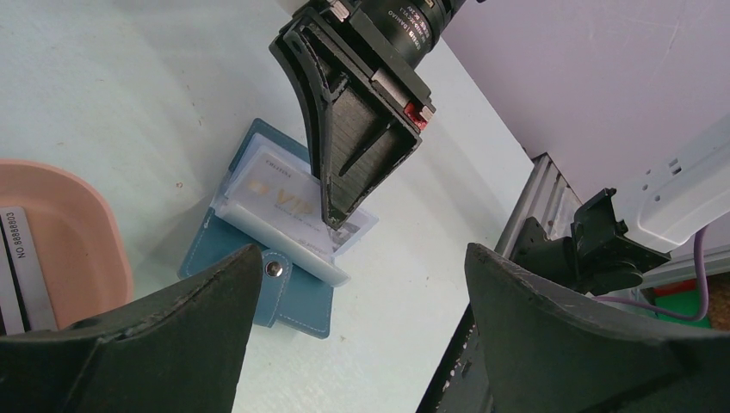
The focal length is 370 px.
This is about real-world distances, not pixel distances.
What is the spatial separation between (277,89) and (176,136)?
4.45 inches

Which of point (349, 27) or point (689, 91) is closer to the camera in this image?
point (349, 27)

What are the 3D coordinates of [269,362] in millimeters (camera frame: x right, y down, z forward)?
(-64, 102, 243)

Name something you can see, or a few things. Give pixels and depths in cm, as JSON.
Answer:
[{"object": "whitish credit card", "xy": [275, 194], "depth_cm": 25.3}, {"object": "pale green desk", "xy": [129, 77], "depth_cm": 26.0}, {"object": "salmon-pink rounded tray", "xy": [82, 224], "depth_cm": 19.9}, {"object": "grey numbered card", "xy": [17, 258], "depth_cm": 18.5}, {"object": "dark-blue stitched card holder", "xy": [301, 301], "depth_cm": 25.7}]

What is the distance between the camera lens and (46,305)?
0.605 feet

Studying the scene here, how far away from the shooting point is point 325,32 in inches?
7.73

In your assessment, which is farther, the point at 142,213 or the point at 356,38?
the point at 142,213

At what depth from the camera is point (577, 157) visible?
2.211 ft

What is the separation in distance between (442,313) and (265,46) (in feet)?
1.018

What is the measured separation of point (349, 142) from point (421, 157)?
0.755ft

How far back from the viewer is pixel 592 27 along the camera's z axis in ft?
1.861

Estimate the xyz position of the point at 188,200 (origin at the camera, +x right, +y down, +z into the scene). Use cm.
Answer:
(-12.2, -0.5, 25.2)

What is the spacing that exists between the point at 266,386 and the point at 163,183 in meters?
0.150

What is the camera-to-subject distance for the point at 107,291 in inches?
7.77

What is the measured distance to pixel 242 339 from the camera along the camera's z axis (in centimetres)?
12.5

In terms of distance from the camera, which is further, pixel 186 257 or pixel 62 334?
pixel 186 257

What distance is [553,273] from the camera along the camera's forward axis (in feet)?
1.386

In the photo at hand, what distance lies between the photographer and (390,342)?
0.308 metres
